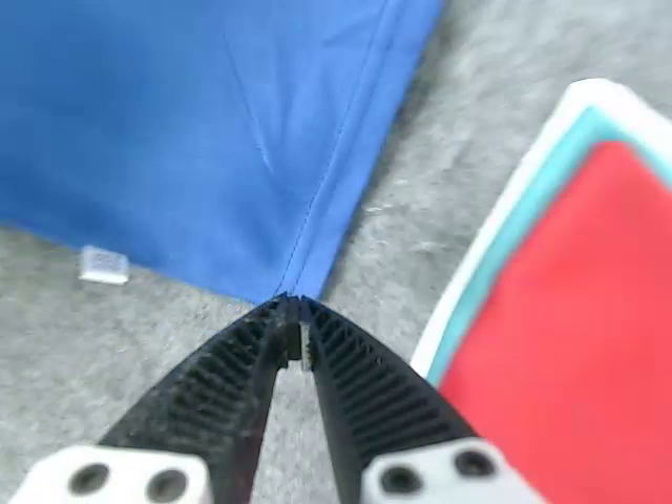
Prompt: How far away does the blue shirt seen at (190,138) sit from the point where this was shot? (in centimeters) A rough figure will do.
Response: Approx. 18 centimeters.

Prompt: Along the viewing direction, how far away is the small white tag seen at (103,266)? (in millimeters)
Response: Approx. 191 millimeters.

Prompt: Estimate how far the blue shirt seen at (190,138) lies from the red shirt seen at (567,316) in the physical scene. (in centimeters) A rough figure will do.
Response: Approx. 15 centimeters.

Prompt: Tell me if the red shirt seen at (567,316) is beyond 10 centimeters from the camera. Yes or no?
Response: Yes.

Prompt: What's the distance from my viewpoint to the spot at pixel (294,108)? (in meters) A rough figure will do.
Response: Approx. 0.18 meters.

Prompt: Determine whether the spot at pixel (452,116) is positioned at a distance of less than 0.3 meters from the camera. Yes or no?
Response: Yes.

